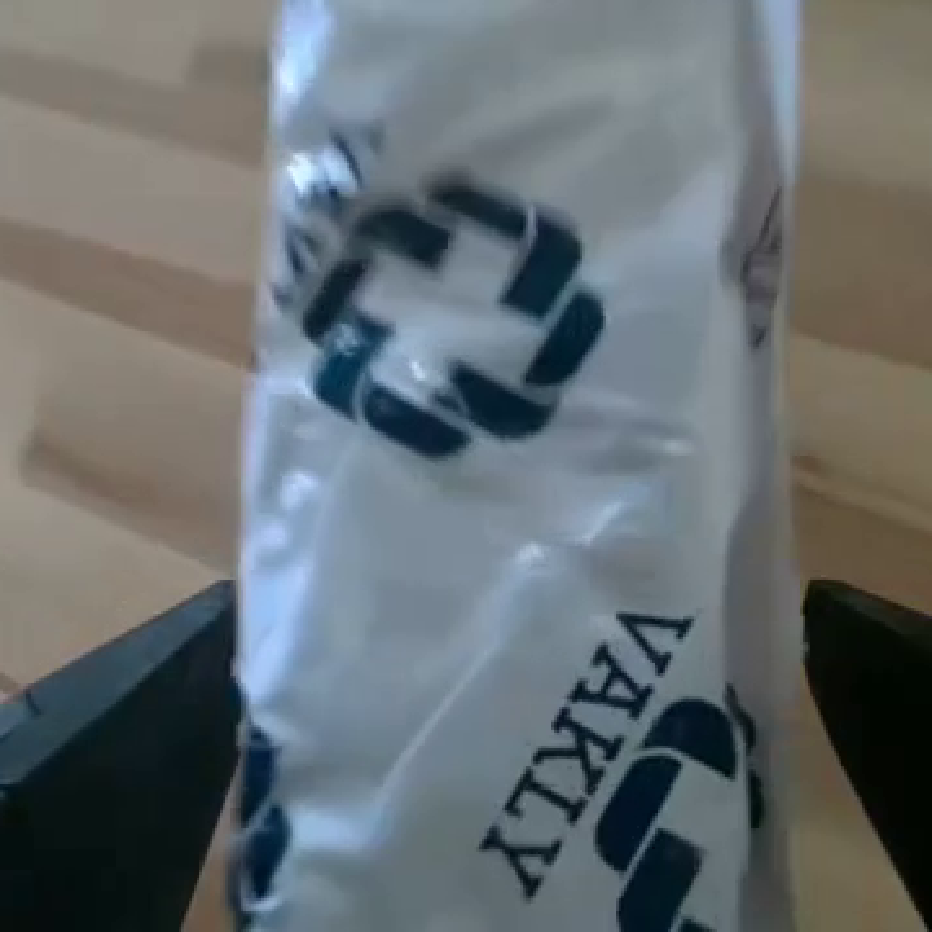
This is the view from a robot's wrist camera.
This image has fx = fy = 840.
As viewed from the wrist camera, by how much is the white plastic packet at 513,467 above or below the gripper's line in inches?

1.3 up

